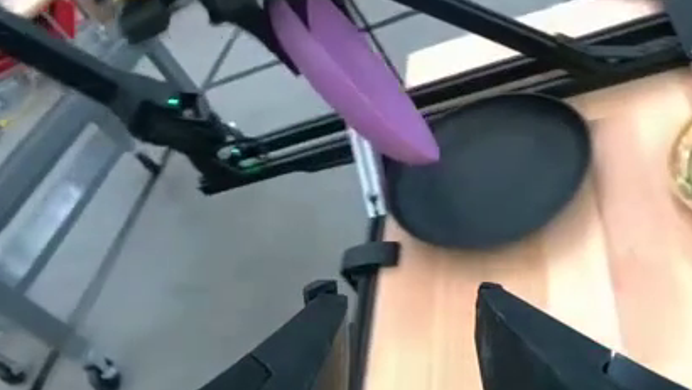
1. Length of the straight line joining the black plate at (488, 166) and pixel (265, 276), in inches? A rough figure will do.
61 in
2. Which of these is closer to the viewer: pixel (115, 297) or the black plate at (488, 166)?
The black plate at (488, 166)
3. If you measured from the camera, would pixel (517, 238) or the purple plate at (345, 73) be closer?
The purple plate at (345, 73)
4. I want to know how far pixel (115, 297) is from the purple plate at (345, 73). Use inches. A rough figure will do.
87 in
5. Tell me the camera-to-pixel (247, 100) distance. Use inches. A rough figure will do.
120 in
